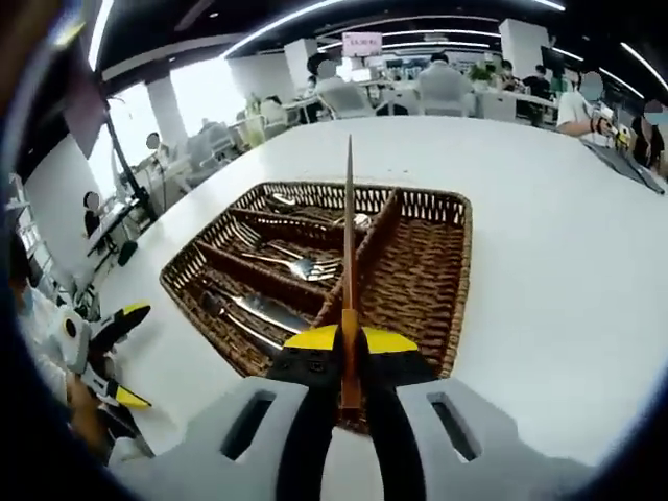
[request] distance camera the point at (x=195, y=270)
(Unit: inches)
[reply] 11.2in
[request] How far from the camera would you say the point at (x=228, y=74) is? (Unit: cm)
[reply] 305.1cm
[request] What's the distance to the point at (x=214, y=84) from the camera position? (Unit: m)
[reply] 2.891m
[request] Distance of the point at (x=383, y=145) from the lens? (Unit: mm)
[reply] 566mm
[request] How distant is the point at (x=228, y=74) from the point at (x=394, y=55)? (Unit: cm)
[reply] 327.2cm
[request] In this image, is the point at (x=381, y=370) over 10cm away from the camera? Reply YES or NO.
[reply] NO
